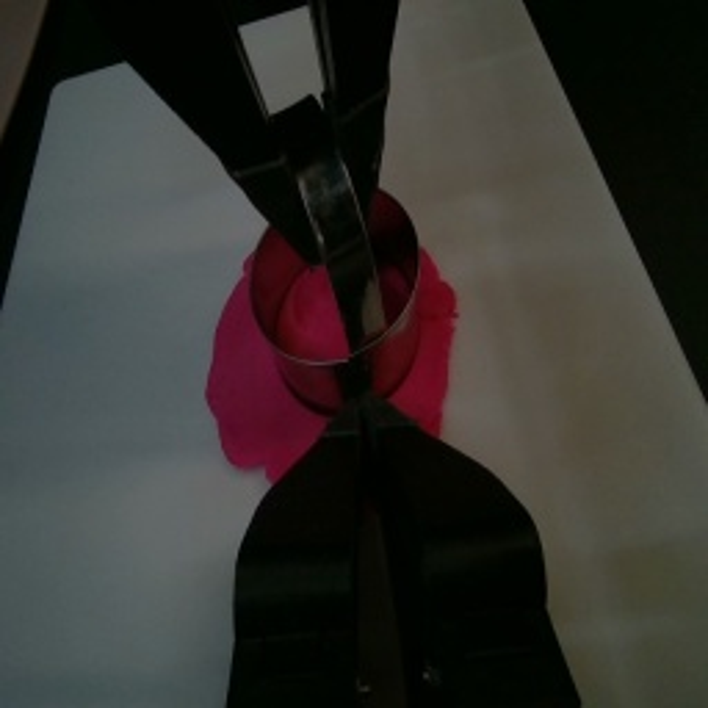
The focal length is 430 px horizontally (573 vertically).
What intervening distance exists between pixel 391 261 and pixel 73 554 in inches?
5.24

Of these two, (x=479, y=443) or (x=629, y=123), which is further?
(x=629, y=123)

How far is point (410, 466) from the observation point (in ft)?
0.32

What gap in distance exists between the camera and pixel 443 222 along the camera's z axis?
172mm

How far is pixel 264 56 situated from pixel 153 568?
7.38 inches

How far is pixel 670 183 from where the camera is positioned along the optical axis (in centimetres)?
16.7

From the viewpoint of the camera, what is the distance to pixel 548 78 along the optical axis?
19.2 centimetres

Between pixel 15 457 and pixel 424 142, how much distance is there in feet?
0.62

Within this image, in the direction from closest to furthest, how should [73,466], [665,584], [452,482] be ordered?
[452,482], [665,584], [73,466]

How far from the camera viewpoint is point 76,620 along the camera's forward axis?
0.456 ft

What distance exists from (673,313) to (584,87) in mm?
88

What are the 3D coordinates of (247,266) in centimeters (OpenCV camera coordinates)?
(-4.4, -2.8, 17.6)

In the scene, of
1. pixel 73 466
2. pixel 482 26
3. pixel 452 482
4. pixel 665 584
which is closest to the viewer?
pixel 452 482

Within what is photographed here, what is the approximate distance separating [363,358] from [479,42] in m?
0.15

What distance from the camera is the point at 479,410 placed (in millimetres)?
145

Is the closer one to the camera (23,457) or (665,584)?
(665,584)

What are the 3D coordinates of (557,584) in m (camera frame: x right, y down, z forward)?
(0.059, 0.049, 0.125)

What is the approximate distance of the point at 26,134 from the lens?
0.23m

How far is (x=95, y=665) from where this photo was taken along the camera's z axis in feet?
0.44

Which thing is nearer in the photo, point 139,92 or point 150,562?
point 150,562

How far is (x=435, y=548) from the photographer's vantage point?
0.07 m

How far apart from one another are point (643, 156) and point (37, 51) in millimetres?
322

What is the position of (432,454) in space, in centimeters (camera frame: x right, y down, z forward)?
(1.8, 1.7, 10.2)
